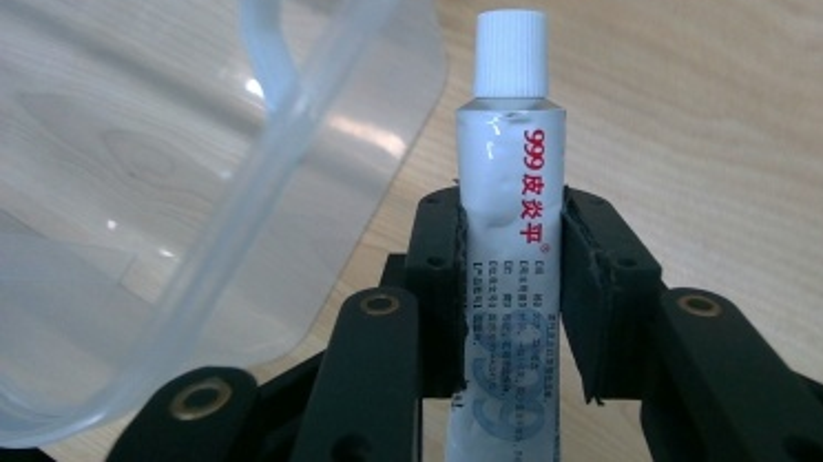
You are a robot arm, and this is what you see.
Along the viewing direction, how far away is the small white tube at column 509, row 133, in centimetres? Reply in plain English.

The small white tube at column 509, row 133 is at a depth of 8.9 cm.

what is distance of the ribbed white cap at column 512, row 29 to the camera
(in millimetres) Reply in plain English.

The range from the camera to the ribbed white cap at column 512, row 29 is 94 mm.

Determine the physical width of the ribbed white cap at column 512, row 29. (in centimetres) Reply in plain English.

Width-wise, the ribbed white cap at column 512, row 29 comes in at 1.4 cm.

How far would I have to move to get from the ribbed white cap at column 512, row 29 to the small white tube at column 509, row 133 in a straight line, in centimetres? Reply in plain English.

As the crow flies, the ribbed white cap at column 512, row 29 to the small white tube at column 509, row 133 is 2.2 cm.

